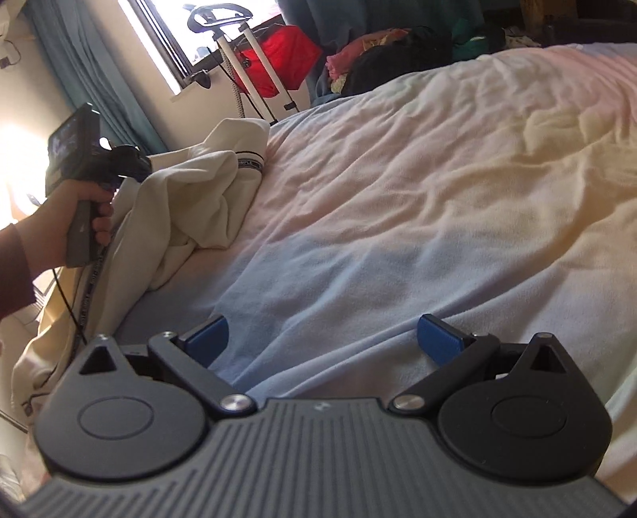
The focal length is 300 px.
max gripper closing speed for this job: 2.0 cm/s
Operator: Estimate the true distance between the bed at (398, 179) and the surface at (528, 447). (Unit: inches)
Robot: 9.9 in
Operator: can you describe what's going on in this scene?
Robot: a black gripper with two fingers is facing a bed with a soft pastel cover. on the left, a hand holds a dark device with a handle next to a cream cloth with dark stripes. behind the bed there's a window with curtains, a pile of clothes and what looks like an exercise bike with something red hanging on it.
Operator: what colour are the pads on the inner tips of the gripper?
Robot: the pads on the gripper tips are blue.
Operator: Quick sanity check: the surface at (528, 447) more than 3 in out from the camera?
Robot: Nope
Operator: Distance from camera to the surface at (217, 103) minus distance to the surface at (447, 83): what is it? (Unit: inches)
Robot: 43.2 in
Operator: does the surface at (294, 359) sit closer to the lens than the bed at (398, 179) does
Robot: Yep
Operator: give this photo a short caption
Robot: gripper facing a bed in a bedroom
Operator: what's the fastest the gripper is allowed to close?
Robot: the gripper can close at up to 2.0 cm/s.
